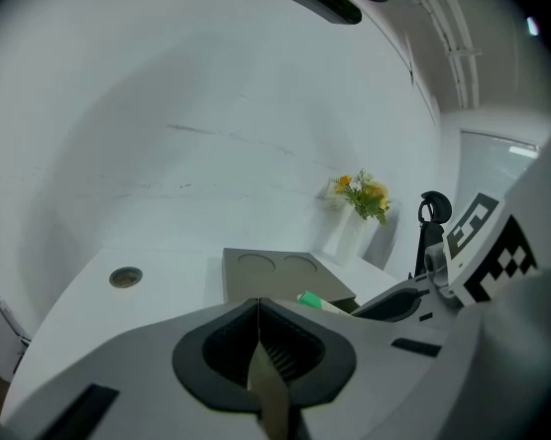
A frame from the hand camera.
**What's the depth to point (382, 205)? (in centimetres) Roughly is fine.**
41 cm

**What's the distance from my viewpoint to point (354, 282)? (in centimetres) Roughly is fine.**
40 cm

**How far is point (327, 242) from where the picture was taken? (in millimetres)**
590 mm

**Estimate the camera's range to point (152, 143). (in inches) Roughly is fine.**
9 in

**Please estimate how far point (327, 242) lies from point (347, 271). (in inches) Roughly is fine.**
6 in

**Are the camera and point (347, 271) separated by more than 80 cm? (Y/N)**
N

